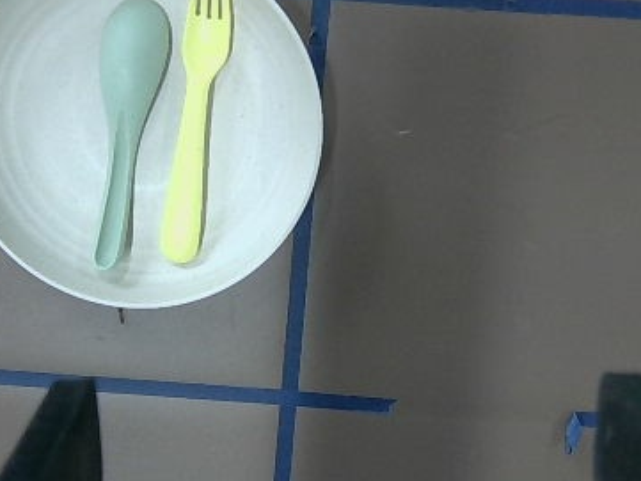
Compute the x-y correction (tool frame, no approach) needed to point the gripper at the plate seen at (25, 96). 15.9 centimeters to the left, then 3.1 centimeters up.
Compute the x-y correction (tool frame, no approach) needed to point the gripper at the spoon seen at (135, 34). 9.7 centimeters to the left, then 6.4 centimeters up.
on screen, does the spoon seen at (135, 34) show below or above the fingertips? Above.
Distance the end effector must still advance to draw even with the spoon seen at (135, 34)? Roughly 29.4 centimeters.
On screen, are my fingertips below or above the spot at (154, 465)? Above.
